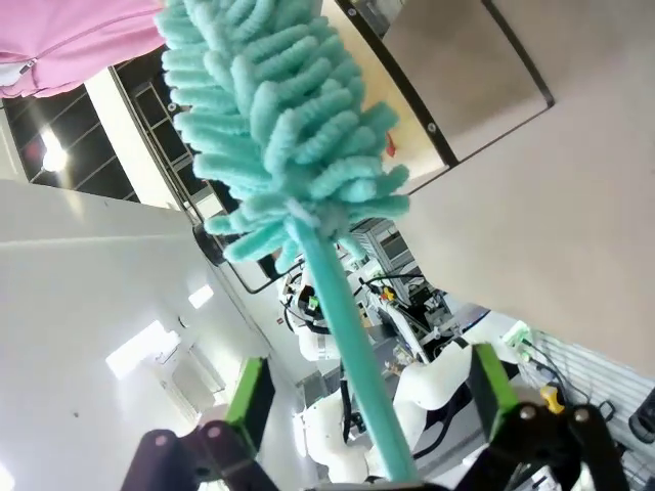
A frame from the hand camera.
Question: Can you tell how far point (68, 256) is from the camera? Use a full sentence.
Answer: The scene depth at point (68, 256) is 2.35 metres.

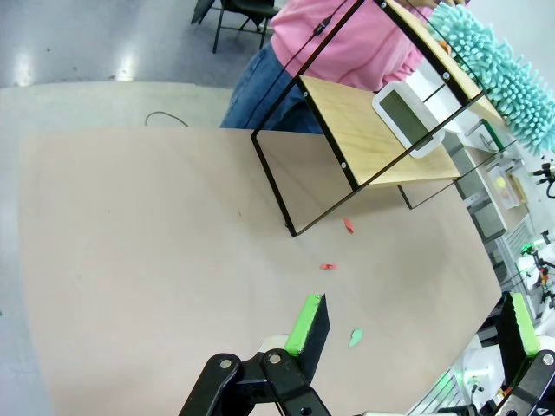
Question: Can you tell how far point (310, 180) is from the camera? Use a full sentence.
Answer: The scene depth at point (310, 180) is 0.59 metres.

